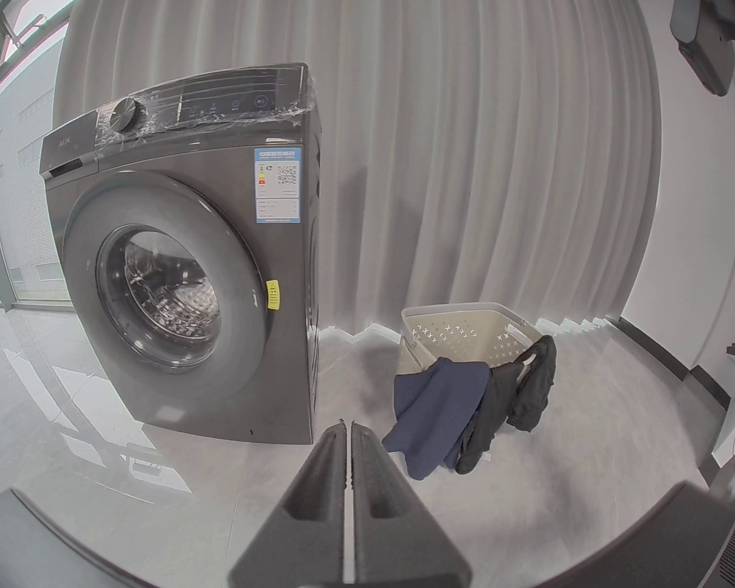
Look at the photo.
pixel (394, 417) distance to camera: 74 centimeters.
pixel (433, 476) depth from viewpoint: 56 centimeters.
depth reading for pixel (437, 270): 105 centimeters.
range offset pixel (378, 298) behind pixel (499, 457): 53 centimeters.
